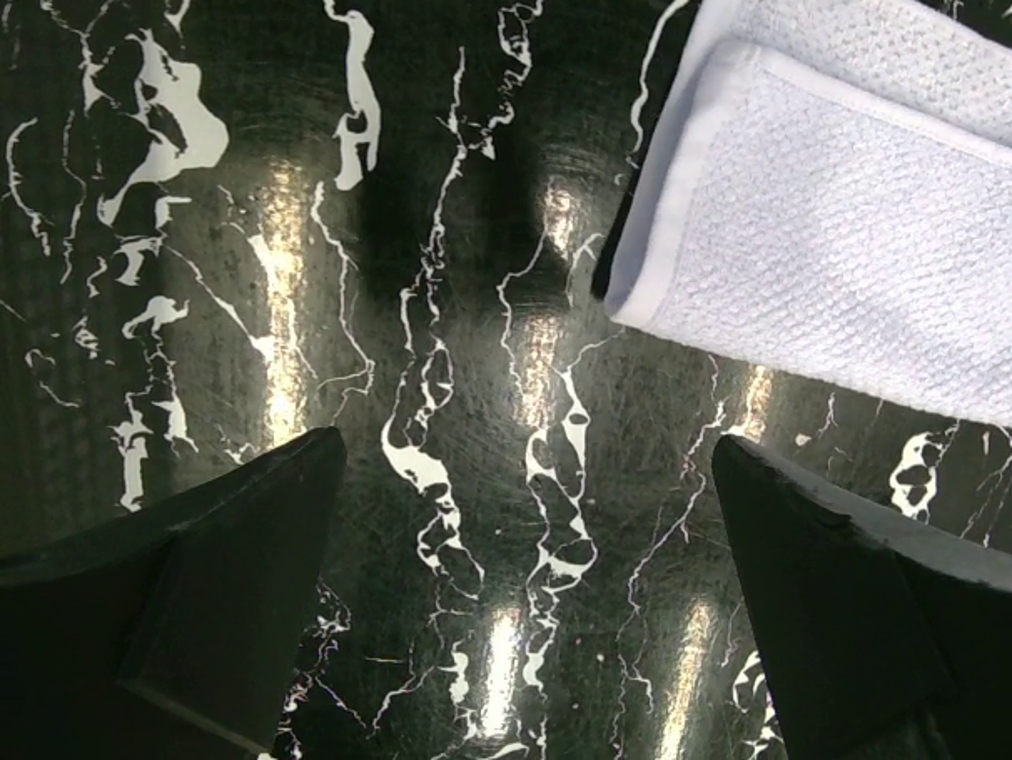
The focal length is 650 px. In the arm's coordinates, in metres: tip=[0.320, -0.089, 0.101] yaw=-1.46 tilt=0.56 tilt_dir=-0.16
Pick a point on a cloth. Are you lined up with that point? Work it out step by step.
Cloth: at (847, 221)
Going straight down, the gripper lands at: (488, 338)
Gap right in the image ≈ 0.127 m
Gap up in the image ≈ 0.043 m
Image right, in the arm's axes = (cos(yaw), sin(yaw)) = (cos(-1.46), sin(-1.46)) = (0.111, -0.994)
Image up, in the arm's axes = (-sin(yaw), cos(yaw)) = (0.994, 0.111)
Move = gap right · image right + gap up · image up = 0.127 · (0.111, -0.994) + 0.043 · (0.994, 0.111) = (0.057, -0.121) m
Goal = tip + move = (0.320, -0.089) + (0.057, -0.121) = (0.377, -0.210) m
Length of the move = √(0.057² + (-0.121)²) = 0.134 m
Lined up (within 0.02 m)? 0.134 ≥ 0.02, so no
